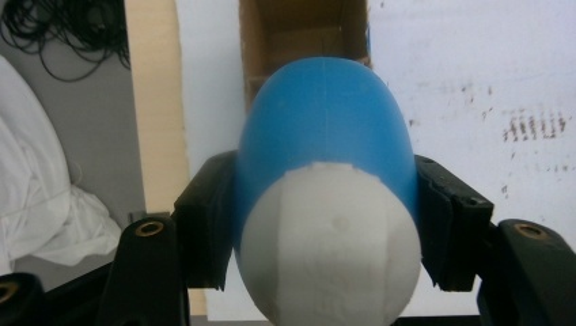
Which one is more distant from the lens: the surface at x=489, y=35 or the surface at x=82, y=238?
the surface at x=82, y=238
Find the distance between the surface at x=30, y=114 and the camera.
about 45.5 in
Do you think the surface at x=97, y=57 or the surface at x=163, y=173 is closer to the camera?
the surface at x=163, y=173
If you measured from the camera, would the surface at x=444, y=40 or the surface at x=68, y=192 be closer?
the surface at x=444, y=40
